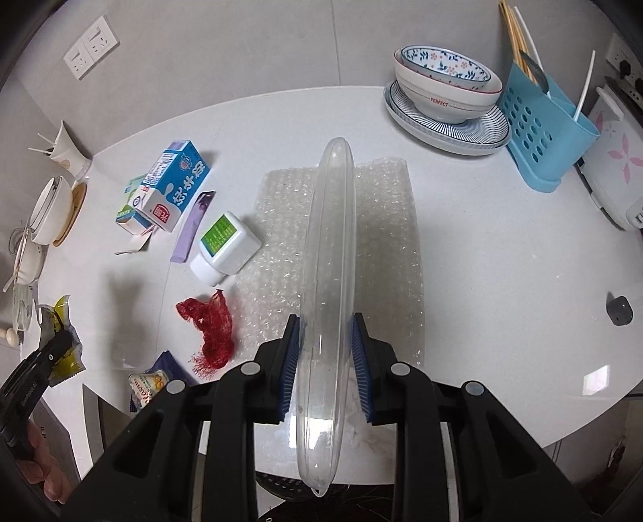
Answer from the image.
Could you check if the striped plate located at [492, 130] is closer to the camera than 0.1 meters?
No.
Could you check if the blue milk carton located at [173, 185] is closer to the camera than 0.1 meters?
No.
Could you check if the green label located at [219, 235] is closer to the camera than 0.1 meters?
No.
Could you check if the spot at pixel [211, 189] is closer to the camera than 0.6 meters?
Yes.
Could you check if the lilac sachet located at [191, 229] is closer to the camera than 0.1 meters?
No.
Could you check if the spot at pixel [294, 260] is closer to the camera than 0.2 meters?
No.
